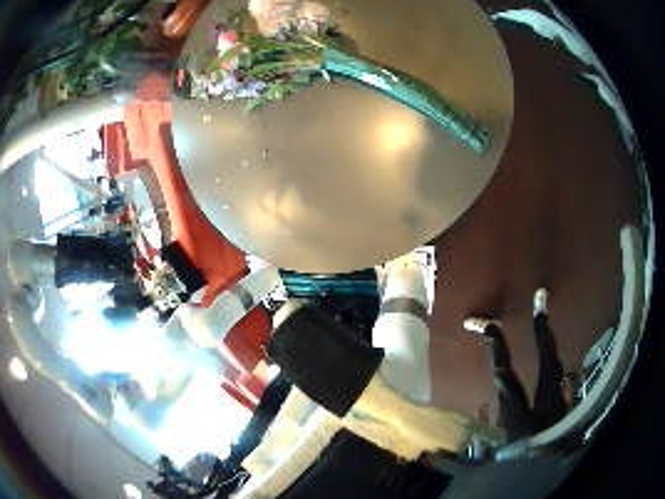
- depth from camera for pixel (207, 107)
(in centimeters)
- ~35.3 centimeters.
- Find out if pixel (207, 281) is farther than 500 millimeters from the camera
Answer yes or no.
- Yes.
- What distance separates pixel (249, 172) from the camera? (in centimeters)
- ~39.8 centimeters.
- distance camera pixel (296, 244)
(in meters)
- ~0.437 meters.
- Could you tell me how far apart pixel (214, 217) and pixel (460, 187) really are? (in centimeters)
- ~63.5 centimeters.
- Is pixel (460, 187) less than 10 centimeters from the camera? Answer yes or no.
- No.
